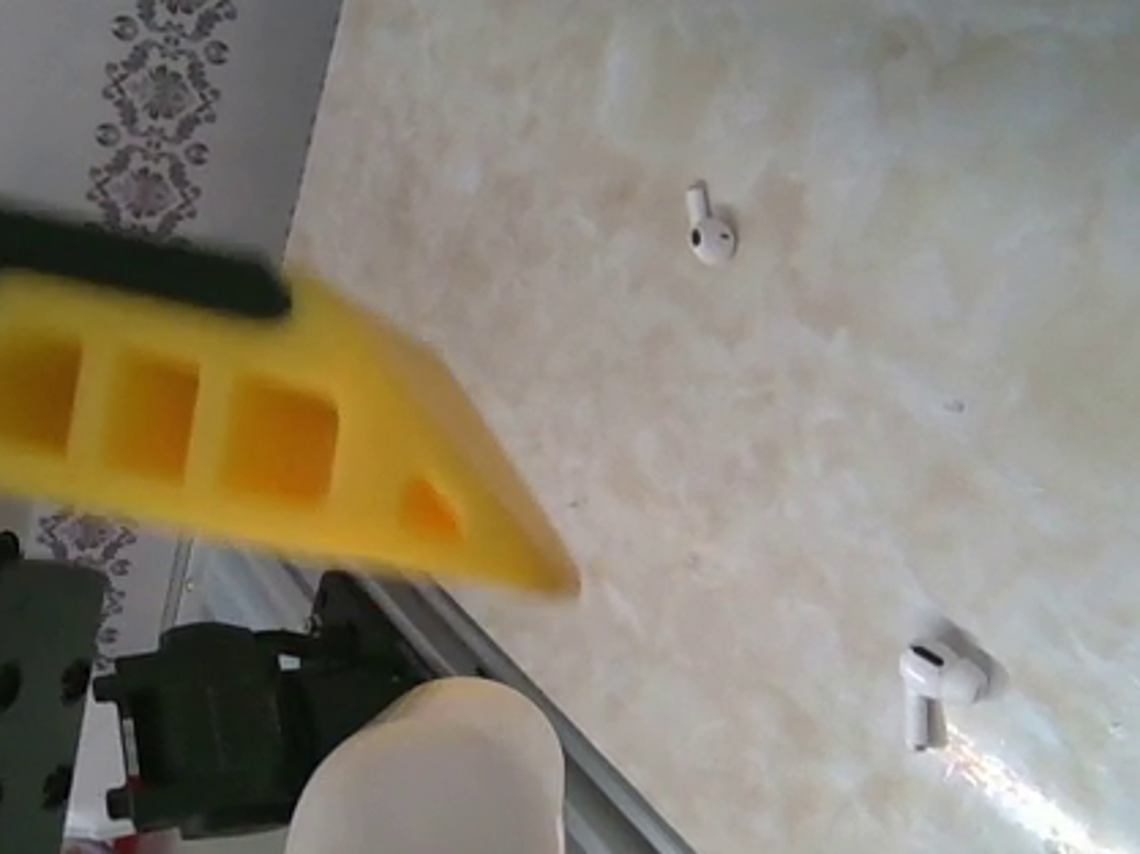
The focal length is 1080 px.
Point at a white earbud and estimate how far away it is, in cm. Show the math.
Position in the image: (942, 675)
Opposite edges: (905, 696), (987, 689)
Size in the image = sqrt((987 - 905)^2 + (696 - 689)^2) = 82 px
Real size ≈ 2.2 cm
Distance from the camera = focal length * real size / size in the image = 1080 * 2.2 / 82 = 29.0 cm
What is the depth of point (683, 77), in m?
0.385
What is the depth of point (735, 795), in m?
0.365
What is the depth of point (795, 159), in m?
0.344
